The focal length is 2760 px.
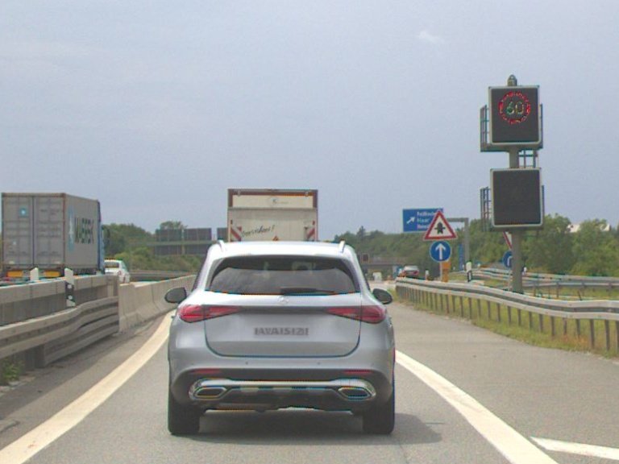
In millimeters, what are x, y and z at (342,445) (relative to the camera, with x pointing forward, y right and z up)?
(22800, 270, -1749)

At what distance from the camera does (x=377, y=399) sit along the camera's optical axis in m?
21.5

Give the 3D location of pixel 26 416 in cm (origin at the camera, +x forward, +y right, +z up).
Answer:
(2709, -278, -179)

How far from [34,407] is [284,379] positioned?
7579 mm

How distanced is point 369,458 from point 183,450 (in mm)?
1711

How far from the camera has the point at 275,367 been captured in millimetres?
21516

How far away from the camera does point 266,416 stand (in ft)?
71.1

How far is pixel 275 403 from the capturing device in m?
21.6

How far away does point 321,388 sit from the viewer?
846 inches

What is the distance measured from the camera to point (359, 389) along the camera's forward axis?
21462 mm

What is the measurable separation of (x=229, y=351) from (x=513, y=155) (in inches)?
2258

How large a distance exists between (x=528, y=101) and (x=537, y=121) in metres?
0.60

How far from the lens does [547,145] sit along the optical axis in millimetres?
76051

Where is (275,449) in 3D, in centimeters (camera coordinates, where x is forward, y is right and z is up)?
(2198, -27, -172)

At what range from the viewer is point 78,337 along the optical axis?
35392 mm

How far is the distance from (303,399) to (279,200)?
4530 cm

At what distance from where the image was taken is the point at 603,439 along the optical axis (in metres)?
23.3
